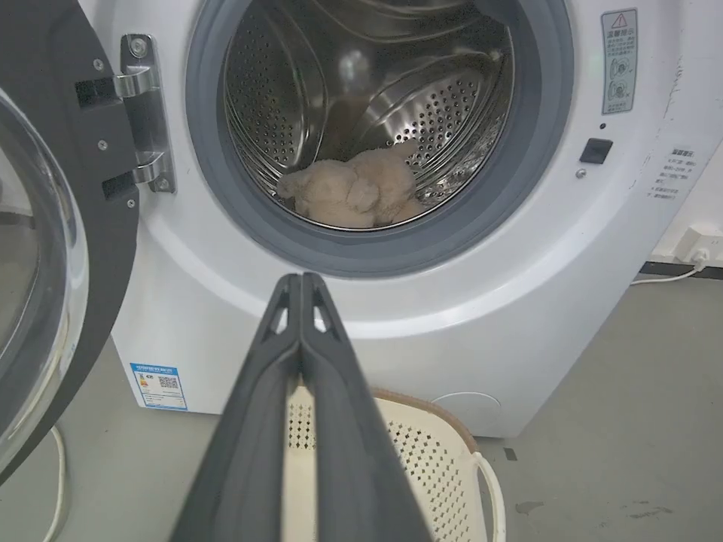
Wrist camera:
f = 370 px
| extra camera distance the surface at x=201, y=417 compared to the surface at x=201, y=281 (cm) | 18 |
| the surface at x=443, y=281 depth from viewpoint (cm) | 44 |
| the surface at x=201, y=281 → the surface at x=497, y=286 length (cm) | 34 |
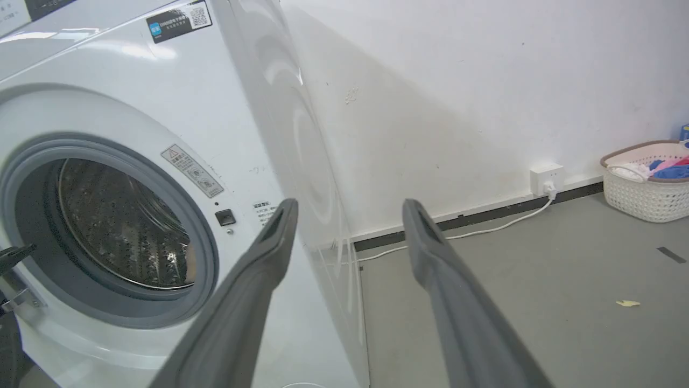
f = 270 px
| extra camera distance the surface at x=491, y=164 compared to the surface at x=120, y=360 (cm) | 40 |
| the surface at x=544, y=147 depth from viewpoint (cm) | 84 |
| the surface at x=561, y=271 → the surface at x=544, y=147 length (cm) | 40 |
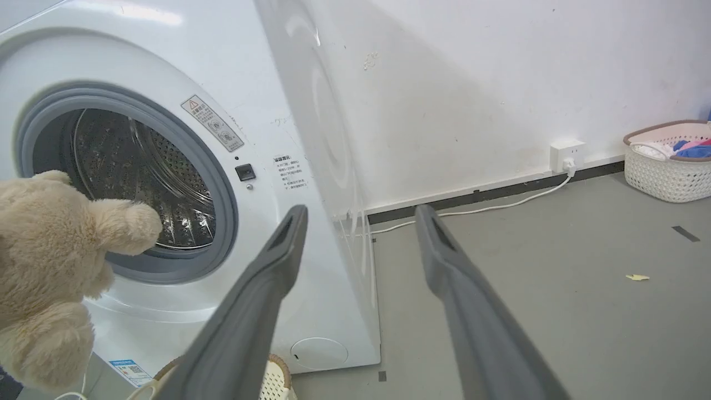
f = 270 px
| extra camera distance the surface at x=478, y=56 compared to the surface at x=240, y=20 (cm) | 48 |
| the surface at x=522, y=182 depth from viewpoint (cm) | 92 |
| the surface at x=449, y=116 → the surface at x=240, y=20 length (cm) | 70 |
